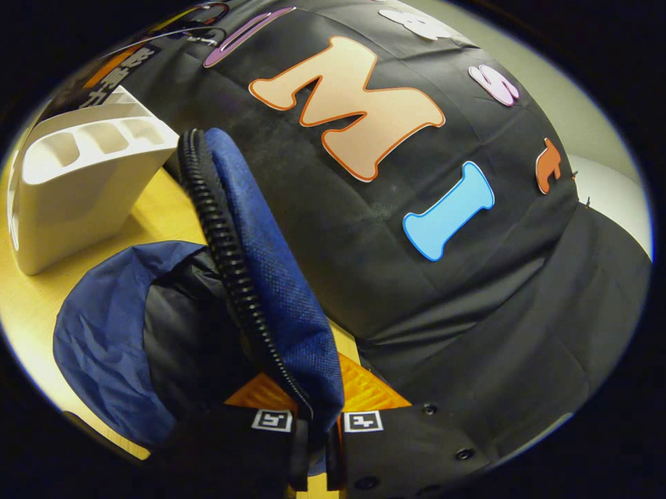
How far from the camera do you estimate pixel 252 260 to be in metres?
0.07

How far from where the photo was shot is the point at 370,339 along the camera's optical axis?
653 millimetres

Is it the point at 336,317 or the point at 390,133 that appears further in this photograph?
the point at 336,317

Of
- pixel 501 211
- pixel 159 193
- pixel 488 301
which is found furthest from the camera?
pixel 488 301

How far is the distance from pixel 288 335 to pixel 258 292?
2.5cm

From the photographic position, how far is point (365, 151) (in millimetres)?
422

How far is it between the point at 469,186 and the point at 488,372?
70.5 cm

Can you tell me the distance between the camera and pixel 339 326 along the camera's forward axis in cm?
62.6

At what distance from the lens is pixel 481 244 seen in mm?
534

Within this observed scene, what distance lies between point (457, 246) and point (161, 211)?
709 millimetres

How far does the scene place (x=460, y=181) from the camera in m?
0.46

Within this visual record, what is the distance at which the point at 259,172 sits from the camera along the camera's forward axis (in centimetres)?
44.1

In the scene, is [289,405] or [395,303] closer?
[289,405]

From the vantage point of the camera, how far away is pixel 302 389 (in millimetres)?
80

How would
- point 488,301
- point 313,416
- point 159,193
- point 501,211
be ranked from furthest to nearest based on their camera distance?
point 488,301 > point 501,211 > point 159,193 > point 313,416

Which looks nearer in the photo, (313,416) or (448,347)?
(313,416)

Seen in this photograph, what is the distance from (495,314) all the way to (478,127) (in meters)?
0.72

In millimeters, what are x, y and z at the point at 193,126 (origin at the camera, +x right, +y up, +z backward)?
(-338, 351, -382)

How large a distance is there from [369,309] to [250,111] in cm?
65.0

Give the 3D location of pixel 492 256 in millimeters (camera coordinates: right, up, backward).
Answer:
(491, -19, -552)

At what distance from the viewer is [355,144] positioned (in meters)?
0.41

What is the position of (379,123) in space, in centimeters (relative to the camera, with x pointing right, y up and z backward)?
(10.3, 30.5, -39.2)

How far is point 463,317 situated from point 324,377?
2.432ft
